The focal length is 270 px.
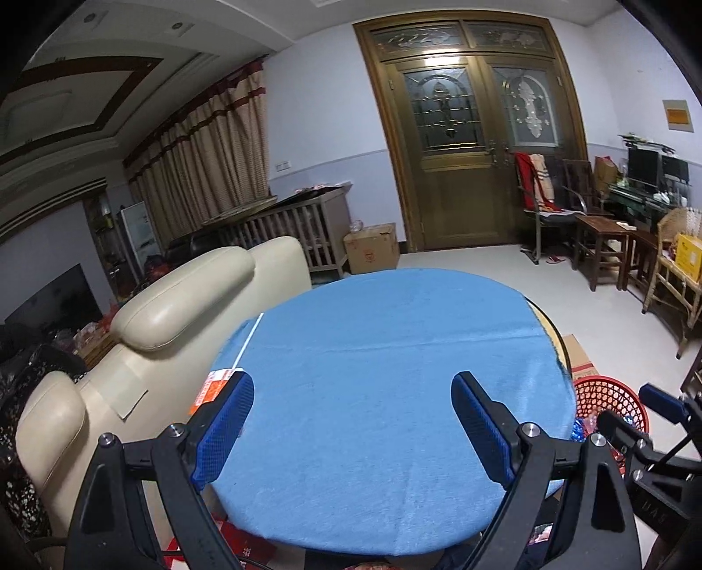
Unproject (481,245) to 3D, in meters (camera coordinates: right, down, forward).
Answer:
(1.440, -0.608, 2.651)

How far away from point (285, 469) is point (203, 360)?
43.6 centimetres

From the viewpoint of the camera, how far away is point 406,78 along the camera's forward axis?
197.2cm

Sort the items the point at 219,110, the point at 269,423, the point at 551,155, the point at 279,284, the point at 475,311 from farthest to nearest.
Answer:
the point at 219,110, the point at 551,155, the point at 279,284, the point at 475,311, the point at 269,423

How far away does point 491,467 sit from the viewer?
0.070m

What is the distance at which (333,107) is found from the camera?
7.471 feet

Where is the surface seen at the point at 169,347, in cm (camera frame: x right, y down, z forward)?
(-45.4, 11.5, 55.9)

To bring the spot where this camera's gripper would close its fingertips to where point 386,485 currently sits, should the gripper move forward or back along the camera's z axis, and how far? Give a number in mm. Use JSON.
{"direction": "forward", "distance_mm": 180}

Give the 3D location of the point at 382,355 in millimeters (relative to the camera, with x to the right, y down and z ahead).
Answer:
(70, 117, 569)

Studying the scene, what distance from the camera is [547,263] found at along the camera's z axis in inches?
77.21

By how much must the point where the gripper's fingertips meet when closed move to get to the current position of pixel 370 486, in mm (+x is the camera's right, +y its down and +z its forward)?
(29, 227, 183)

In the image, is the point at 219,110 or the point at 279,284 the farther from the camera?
the point at 219,110

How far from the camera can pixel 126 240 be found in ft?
9.898

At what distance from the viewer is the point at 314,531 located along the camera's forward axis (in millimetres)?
260

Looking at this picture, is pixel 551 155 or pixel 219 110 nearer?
pixel 551 155

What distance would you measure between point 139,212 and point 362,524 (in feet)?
15.613

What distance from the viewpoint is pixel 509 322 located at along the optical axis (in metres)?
0.548

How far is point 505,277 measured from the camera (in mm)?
1948

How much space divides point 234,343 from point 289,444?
1.406ft

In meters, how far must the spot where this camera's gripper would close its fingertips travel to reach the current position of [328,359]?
0.478

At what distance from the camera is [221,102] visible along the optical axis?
2305 millimetres

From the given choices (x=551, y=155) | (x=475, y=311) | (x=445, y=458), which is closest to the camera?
(x=445, y=458)

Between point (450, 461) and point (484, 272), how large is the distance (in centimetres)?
213.4

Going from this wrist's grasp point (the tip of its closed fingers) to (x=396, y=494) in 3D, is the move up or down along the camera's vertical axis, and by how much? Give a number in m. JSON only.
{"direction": "down", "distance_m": 0.229}

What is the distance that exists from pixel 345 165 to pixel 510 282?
1978mm

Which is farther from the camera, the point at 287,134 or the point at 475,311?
the point at 287,134

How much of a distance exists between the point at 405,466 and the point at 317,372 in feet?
0.957
